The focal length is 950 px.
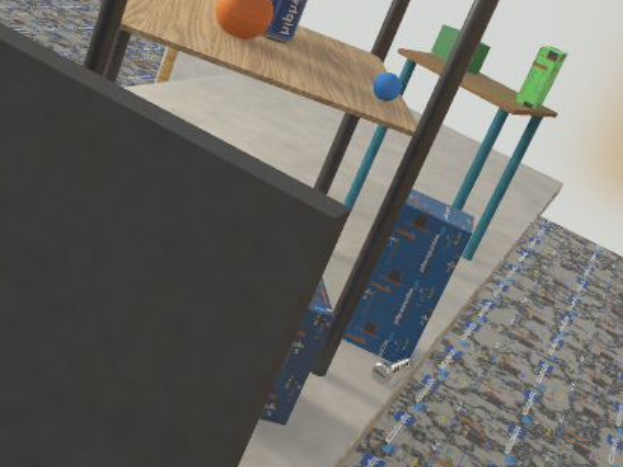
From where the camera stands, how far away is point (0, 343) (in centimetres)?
43.6

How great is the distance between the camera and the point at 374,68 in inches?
44.56

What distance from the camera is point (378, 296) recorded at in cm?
107.9

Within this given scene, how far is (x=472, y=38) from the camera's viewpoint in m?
0.87

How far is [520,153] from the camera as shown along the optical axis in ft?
4.80

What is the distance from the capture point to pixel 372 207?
1.59 m

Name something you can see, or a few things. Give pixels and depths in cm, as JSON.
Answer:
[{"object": "box", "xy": [410, 277], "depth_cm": 106.5}]

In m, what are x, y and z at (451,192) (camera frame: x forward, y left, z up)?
(1.859, -0.274, 0.080)

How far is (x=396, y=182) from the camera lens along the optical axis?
926 mm

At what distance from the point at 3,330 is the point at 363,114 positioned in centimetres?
53.2

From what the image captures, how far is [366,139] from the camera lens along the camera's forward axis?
1.98m

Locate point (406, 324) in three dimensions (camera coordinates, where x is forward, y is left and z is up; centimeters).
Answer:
(108.2, -10.8, -10.4)

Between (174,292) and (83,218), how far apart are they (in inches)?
2.03

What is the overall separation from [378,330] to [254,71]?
0.36 metres

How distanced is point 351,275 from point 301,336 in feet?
0.43
